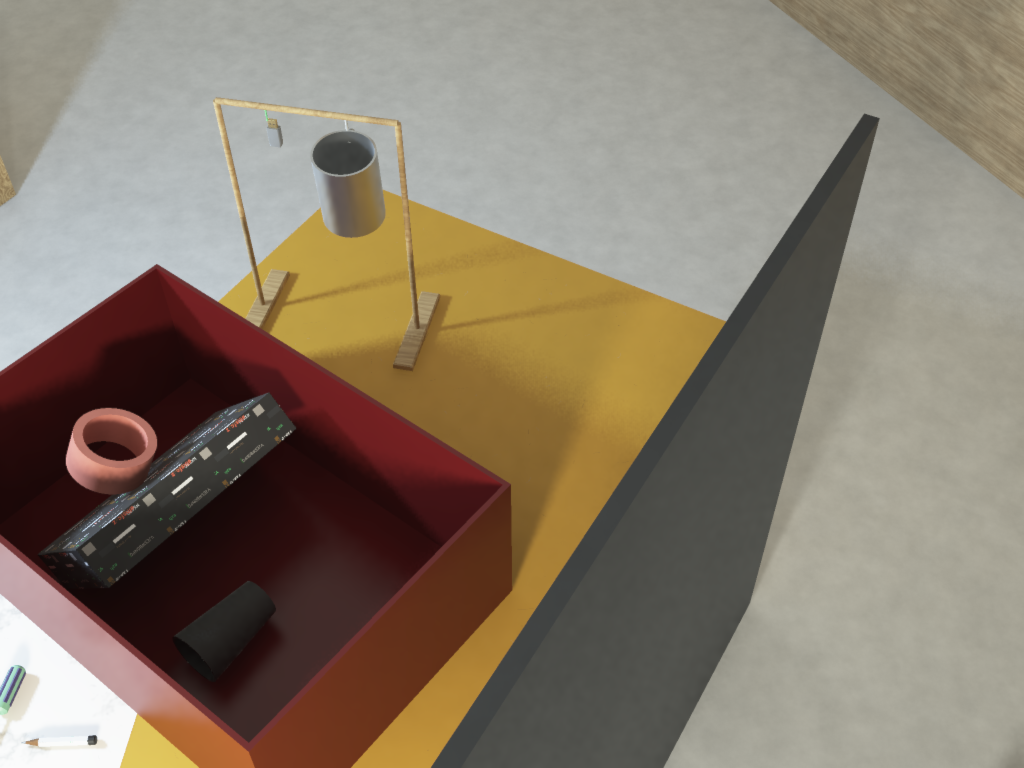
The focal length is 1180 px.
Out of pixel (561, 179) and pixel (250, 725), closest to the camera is pixel (250, 725).
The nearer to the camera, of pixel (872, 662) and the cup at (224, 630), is the cup at (224, 630).
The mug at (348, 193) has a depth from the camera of 5.0 ft.
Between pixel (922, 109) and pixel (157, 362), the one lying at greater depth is pixel (922, 109).
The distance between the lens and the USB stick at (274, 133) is 5.1 ft.
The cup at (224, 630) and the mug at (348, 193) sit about 1.8 ft from each other.
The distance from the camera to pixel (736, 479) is 5.1 ft.
